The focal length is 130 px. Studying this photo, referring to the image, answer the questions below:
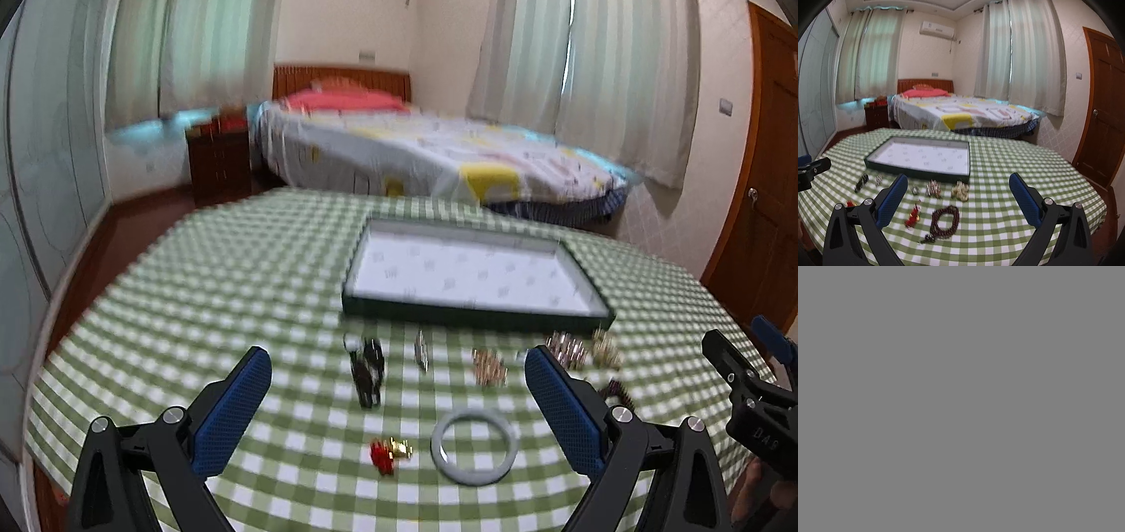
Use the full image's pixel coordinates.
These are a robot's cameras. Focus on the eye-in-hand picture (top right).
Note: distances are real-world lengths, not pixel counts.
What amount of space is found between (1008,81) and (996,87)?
0.766ft

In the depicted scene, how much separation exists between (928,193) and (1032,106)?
5.568 feet

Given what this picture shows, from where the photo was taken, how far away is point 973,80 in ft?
7.851

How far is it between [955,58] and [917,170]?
10.511 feet

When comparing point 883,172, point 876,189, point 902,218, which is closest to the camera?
point 902,218

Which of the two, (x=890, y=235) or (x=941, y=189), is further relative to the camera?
(x=941, y=189)

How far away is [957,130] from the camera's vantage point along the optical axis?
0.782 m

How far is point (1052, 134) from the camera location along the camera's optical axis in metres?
1.345

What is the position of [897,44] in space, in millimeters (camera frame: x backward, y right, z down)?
(-1734, -1186, -1916)

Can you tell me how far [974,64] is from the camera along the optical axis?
2273 mm

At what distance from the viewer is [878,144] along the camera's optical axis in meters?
0.484

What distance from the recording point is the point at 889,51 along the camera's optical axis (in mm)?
1742

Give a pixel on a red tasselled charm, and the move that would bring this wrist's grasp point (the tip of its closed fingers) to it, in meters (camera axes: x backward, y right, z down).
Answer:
(913,216), offset (-0.069, -0.085, 0.110)

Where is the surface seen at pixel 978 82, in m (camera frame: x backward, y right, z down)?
(-2.185, 0.394, -1.104)

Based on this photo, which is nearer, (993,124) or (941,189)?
(941,189)

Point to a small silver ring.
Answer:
(915,190)

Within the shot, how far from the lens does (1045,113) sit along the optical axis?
1.382 m

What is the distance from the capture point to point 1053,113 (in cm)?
122.6

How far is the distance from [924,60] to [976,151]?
277.8cm
